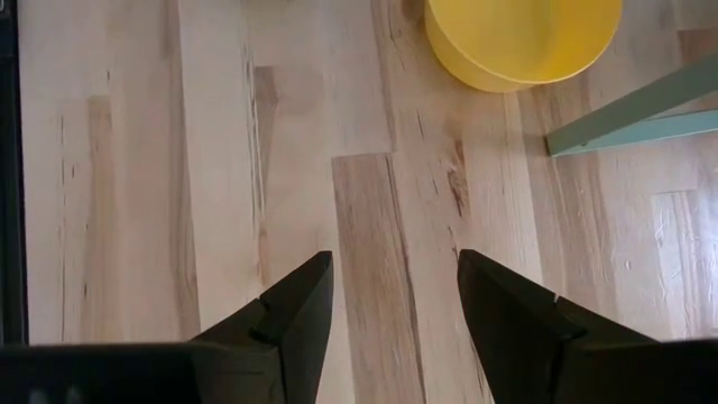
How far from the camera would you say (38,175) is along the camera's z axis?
21.9 centimetres

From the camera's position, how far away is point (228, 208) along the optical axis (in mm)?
226

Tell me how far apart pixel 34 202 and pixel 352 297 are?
20.0 cm

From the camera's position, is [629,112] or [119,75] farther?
[119,75]

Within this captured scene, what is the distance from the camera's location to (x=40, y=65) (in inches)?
8.88

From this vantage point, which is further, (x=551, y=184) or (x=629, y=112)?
(x=551, y=184)

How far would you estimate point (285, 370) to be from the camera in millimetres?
63

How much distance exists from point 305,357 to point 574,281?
0.225 meters

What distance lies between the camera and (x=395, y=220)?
0.234 metres

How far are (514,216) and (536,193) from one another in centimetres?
2.2

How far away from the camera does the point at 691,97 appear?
0.151 metres

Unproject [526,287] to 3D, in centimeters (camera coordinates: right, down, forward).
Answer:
(3.4, 1.8, 7.8)

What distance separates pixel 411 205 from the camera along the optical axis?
236mm

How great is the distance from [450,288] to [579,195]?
110 millimetres

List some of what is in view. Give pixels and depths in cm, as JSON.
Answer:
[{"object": "yellow bowl", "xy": [522, 40], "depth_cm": 25.2}]

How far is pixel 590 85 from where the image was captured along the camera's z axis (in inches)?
10.10

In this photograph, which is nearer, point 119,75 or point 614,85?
point 119,75

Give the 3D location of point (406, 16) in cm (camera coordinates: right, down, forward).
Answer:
(2.7, -12.8, 24.9)
